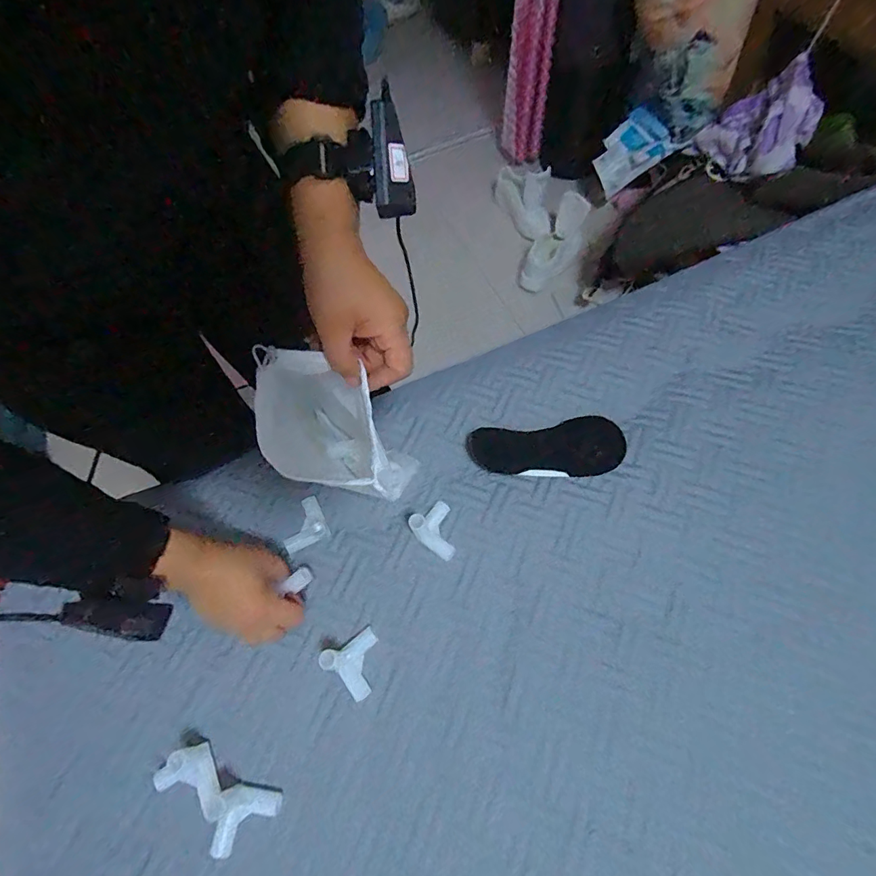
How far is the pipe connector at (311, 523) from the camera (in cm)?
57.0
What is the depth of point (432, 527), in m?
0.523
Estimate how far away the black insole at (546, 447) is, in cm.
59.7
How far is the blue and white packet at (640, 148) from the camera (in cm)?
138.5
